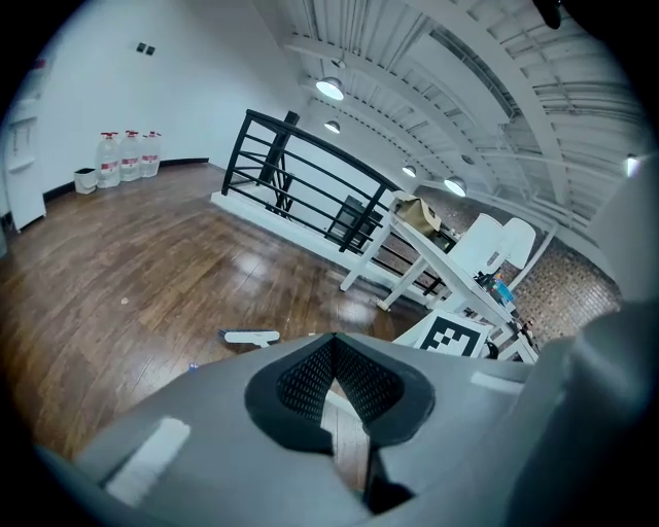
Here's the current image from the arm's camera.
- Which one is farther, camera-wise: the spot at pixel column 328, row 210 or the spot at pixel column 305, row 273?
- The spot at pixel column 328, row 210
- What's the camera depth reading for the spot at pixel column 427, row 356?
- 0.07 m
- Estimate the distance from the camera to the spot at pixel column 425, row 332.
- 0.15 m
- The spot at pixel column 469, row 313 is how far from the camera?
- 2.31 m
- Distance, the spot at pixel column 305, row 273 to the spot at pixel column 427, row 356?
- 1.24 m
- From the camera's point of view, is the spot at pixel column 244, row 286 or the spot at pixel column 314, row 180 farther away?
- The spot at pixel column 314, row 180
